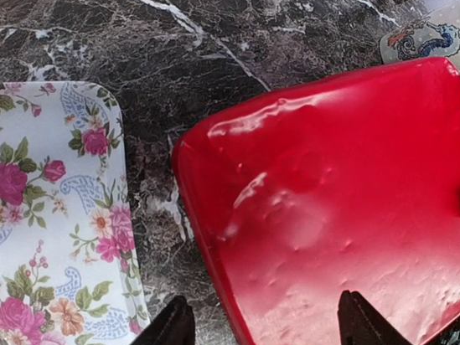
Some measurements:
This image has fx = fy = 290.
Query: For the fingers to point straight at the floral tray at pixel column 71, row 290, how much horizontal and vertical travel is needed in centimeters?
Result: 11.4 cm to the left, then 3.8 cm down
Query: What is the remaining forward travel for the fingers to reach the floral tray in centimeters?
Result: 2.4 cm
